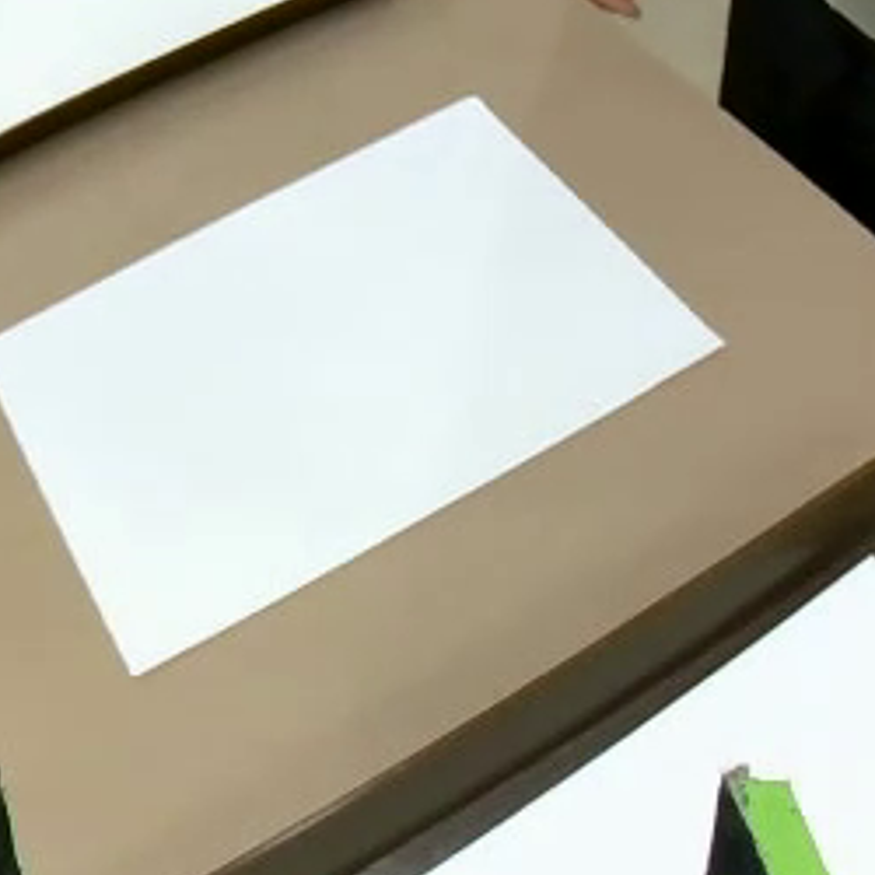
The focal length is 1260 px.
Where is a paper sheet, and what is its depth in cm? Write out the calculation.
Pixel: (365, 344)
Edge pixels: (54, 513), (596, 220)
Apparent size = sqrt((596 - 54)^2 + (513 - 220)^2) = 616 px
Real size ≈ 29.1 cm
Distance = focal length * real size / apparent size = 1260 * 29.1 / 616 = 59.5 cm
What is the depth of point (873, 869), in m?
0.406
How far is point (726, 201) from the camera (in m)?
0.599
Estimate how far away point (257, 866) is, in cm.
42.0
